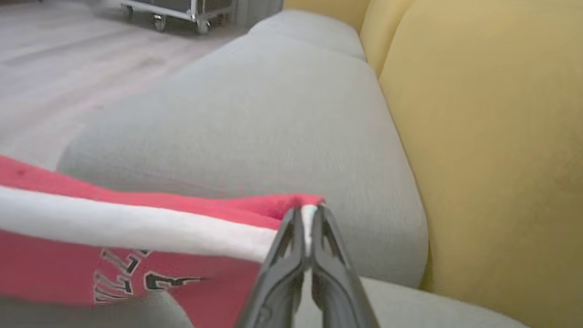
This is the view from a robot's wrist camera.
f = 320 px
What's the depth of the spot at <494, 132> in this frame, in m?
0.424 m
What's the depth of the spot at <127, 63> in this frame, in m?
1.688 m
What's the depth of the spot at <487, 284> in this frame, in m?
0.390 m
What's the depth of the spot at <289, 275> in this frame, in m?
0.077 m
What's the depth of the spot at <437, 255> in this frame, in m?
0.463 m
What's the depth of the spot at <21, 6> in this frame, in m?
2.221 m
